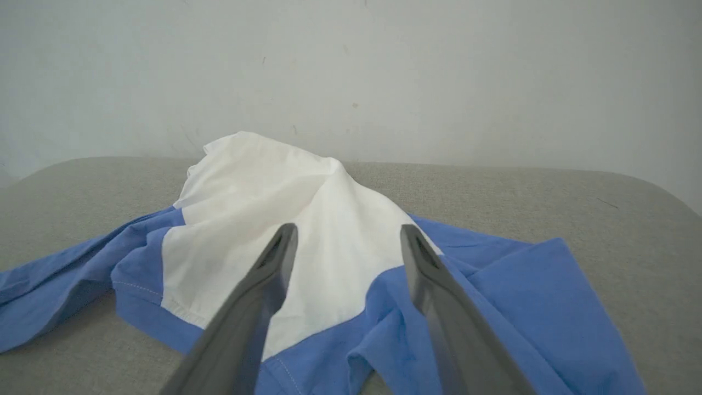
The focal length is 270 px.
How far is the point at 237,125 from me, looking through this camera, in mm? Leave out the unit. 562
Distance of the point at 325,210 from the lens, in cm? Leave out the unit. 26.3
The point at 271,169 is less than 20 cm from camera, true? No.
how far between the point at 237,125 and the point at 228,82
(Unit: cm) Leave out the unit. 8.8
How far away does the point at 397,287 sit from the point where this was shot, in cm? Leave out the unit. 17.8
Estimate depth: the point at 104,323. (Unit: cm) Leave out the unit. 20.8
